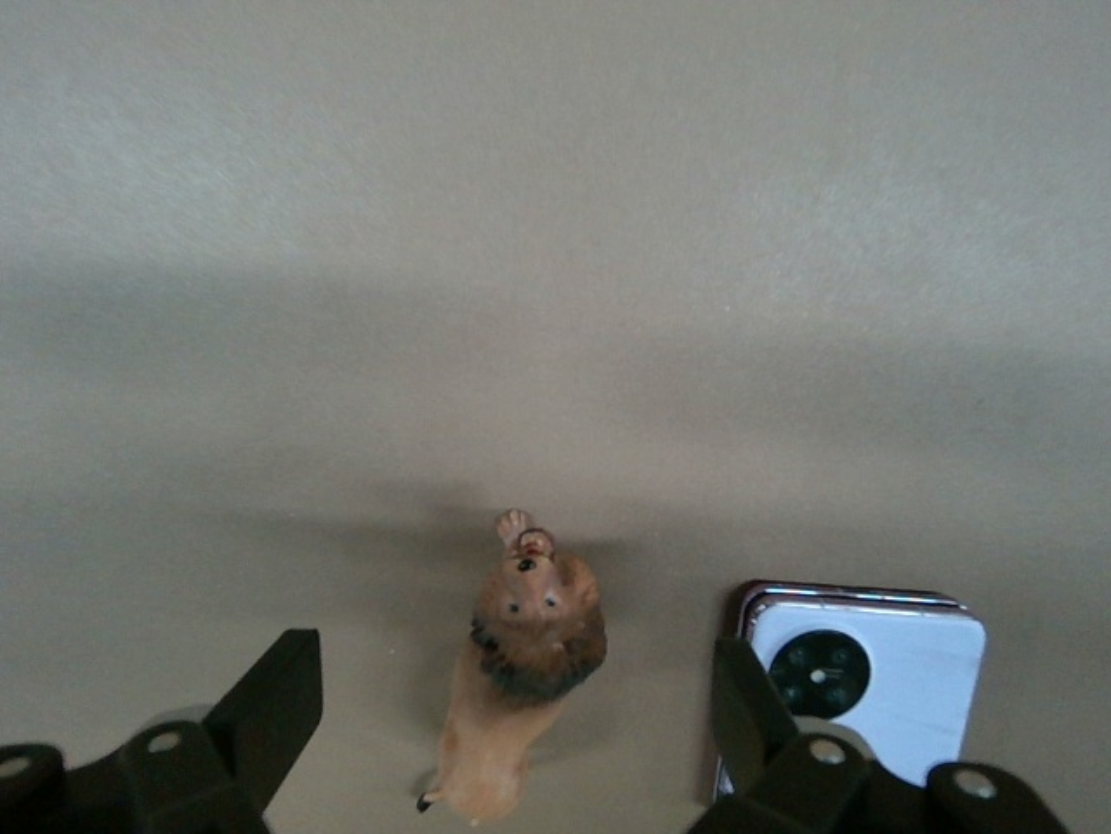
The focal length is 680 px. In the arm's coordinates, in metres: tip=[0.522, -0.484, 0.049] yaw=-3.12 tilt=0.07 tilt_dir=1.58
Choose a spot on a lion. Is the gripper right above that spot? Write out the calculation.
Lion: at (514, 685)
Spot straight below the gripper: (518, 679)
Error right in the image ~ -0.001 m
Error up in the image ~ -0.001 m
Image right, in the arm's axes = (cos(yaw), sin(yaw)) = (cos(-3.12), sin(-3.12)) = (-1.000, -0.022)
Image up, in the arm's axes = (-sin(yaw), cos(yaw)) = (0.022, -1.000)
Move = error right * image right + error up * image up = -0.001 * (-1.000, -0.022) + (-0.001) * (0.022, -1.000) = (0.001, 0.001) m
Goal = tip + move = (0.522, -0.484) + (0.001, 0.001) = (0.523, -0.483) m
Length of the move = sqrt(0.001**2 + 0.001**2) = 0.001 m
Lined up (within 0.02 m)? 0.001 < 0.02, so yes
